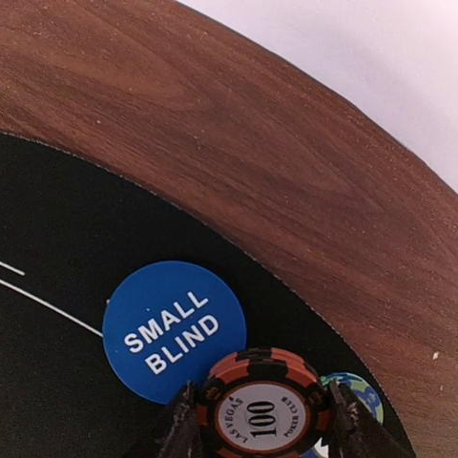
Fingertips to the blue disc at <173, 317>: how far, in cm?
4.0 centimeters.
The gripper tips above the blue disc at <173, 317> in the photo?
No.
